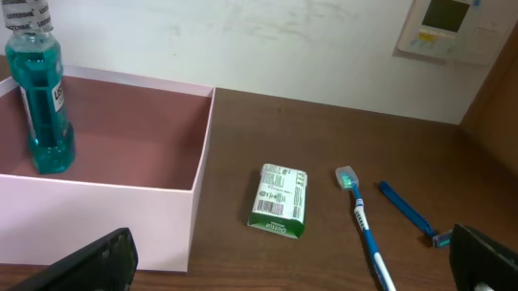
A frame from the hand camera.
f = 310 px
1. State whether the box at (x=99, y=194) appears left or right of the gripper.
left
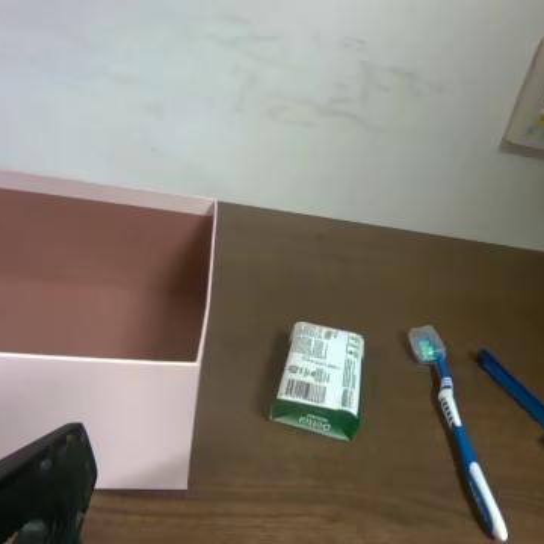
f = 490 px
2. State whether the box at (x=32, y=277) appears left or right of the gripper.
left
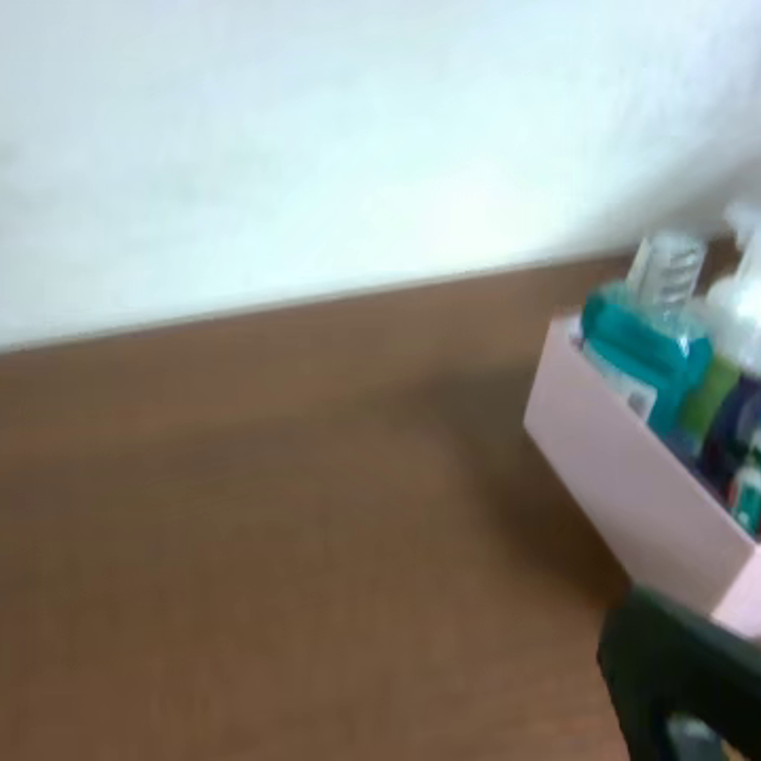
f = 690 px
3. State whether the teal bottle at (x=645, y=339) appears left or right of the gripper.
right
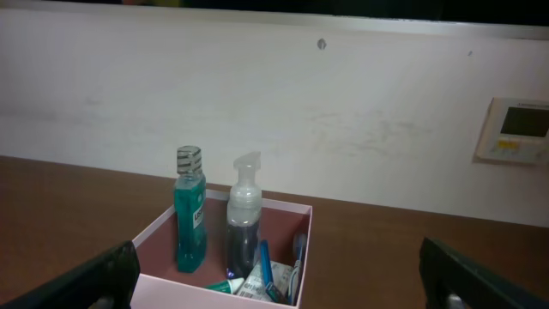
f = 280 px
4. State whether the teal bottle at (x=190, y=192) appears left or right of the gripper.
left
